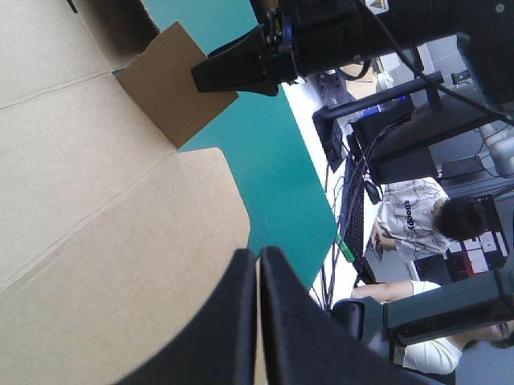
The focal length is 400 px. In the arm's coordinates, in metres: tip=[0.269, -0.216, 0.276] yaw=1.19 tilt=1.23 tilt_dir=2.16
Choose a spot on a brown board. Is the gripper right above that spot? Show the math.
Brown board: pixel (97, 200)
Going straight down, the gripper lands: left of the image
Error right in the image: about 0.080 m
Error up in the image: about 0.118 m
Image right, in the arm's axes = (cos(yaw), sin(yaw)) = (cos(1.19), sin(1.19)) = (0.372, 0.928)
Image up, in the arm's axes = (-sin(yaw), cos(yaw)) = (-0.928, 0.372)
Move = error right * image right + error up * image up = 0.080 * (0.372, 0.928) + 0.118 * (-0.928, 0.372) = (-0.080, 0.118) m
Goal = tip + move = (0.269, -0.216) + (-0.080, 0.118) = (0.189, -0.098) m
Distance to move = sqrt((-0.080)^2 + 0.118^2) = 0.143 m
Lined up (within 0.02 m)? 0.143 >= 0.02, so no
